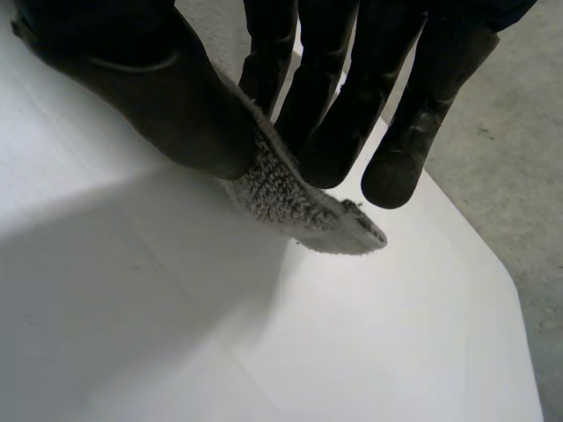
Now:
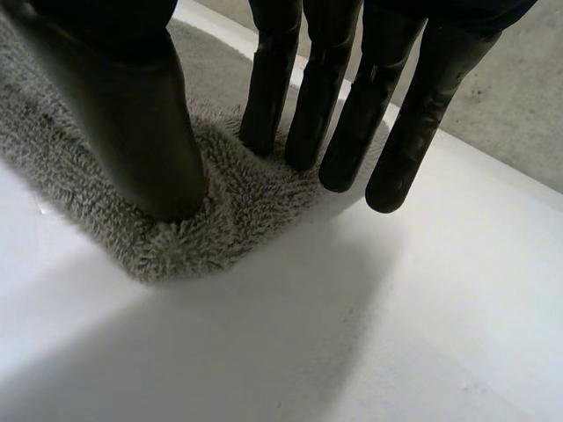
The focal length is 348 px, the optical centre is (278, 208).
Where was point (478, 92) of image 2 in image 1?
out of view
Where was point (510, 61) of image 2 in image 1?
out of view
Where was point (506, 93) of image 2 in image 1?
out of view
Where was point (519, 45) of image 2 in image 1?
out of view
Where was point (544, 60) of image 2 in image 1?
out of view
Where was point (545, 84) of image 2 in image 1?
out of view
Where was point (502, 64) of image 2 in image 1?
out of view
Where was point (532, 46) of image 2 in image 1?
out of view
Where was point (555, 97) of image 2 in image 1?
out of view
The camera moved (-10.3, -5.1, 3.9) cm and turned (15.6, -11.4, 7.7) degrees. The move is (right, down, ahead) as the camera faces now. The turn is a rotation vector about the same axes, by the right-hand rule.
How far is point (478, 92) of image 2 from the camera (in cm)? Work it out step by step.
Match in image 1: out of view, so can't triangulate
Depth: about 55.8 cm
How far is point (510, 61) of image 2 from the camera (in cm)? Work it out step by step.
Match in image 1: out of view, so can't triangulate
Depth: about 52.7 cm
